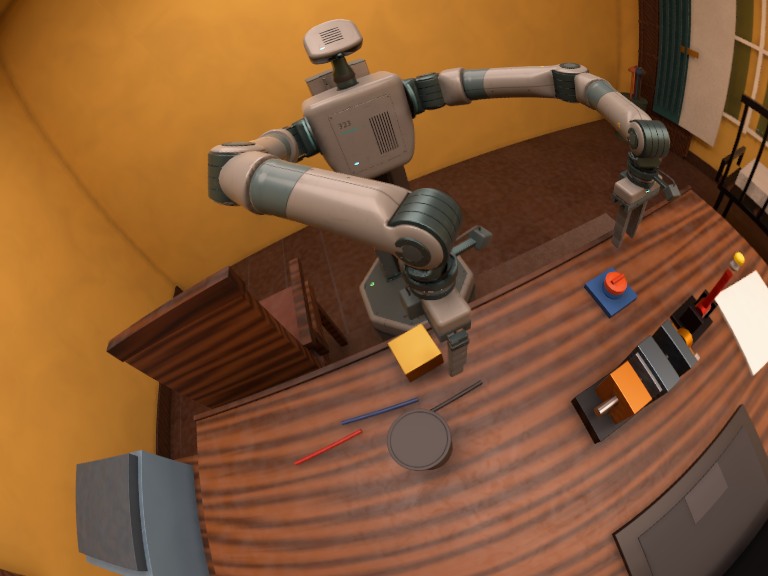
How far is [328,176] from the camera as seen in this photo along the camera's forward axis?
0.33m

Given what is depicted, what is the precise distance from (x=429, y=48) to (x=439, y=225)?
7.185 ft

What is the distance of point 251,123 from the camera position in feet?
5.70

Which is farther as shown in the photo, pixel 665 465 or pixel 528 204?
pixel 528 204

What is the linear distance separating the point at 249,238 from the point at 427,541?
8.180 feet

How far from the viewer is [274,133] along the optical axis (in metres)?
0.67

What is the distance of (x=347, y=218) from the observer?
314 millimetres

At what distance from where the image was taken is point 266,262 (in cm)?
237.5

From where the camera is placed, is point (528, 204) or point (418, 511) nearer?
point (418, 511)

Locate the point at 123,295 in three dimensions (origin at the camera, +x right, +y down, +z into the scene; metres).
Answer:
(-1.994, 0.057, 1.707)

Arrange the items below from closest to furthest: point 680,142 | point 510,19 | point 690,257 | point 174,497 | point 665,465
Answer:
1. point 665,465
2. point 690,257
3. point 174,497
4. point 510,19
5. point 680,142

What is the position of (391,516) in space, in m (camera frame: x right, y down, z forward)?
(0.015, 0.454, 0.481)

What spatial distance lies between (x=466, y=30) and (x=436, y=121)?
31.95 inches

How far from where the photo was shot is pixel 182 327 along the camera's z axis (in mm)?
651

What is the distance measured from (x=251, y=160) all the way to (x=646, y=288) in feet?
3.01

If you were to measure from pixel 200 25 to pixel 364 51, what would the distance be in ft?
3.67

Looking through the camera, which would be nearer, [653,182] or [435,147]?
[653,182]

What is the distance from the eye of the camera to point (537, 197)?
196.9 centimetres

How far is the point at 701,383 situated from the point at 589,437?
0.34 metres

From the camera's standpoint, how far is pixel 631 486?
1.177 feet

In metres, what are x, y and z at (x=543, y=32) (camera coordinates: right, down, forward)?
(1.365, -2.187, 1.665)

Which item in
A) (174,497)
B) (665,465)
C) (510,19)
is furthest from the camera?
(510,19)

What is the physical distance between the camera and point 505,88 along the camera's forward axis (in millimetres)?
643
